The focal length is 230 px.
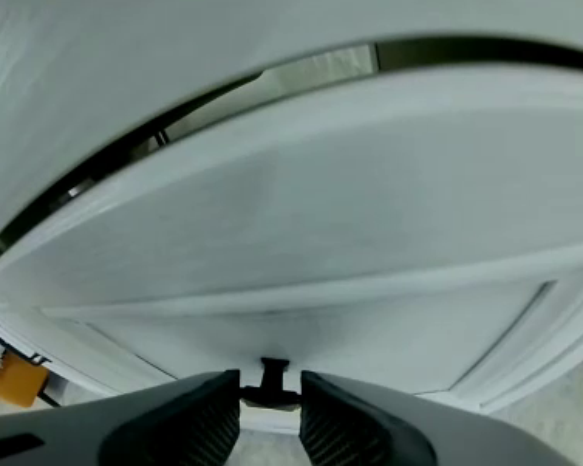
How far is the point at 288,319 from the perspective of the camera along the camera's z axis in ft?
0.283

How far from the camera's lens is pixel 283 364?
104 millimetres

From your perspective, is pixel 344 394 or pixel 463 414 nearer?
pixel 463 414

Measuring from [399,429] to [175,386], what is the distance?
7.8 centimetres

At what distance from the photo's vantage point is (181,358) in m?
0.112

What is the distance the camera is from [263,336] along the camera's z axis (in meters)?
0.095

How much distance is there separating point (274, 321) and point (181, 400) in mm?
45

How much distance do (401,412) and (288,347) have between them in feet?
0.180

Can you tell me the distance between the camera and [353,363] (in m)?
0.104

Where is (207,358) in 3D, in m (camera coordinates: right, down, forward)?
(-0.044, 0.067, 0.109)

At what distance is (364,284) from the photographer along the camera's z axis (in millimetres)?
63

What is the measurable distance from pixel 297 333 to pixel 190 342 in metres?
0.055

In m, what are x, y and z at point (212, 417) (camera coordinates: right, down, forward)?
(-0.030, 0.072, 0.072)

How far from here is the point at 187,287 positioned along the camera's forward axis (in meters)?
0.087

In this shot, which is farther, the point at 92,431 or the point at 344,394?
the point at 344,394

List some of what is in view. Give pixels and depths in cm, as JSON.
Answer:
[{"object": "drawer handle", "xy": [274, 384], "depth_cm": 10.0}]

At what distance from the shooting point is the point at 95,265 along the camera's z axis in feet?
0.258
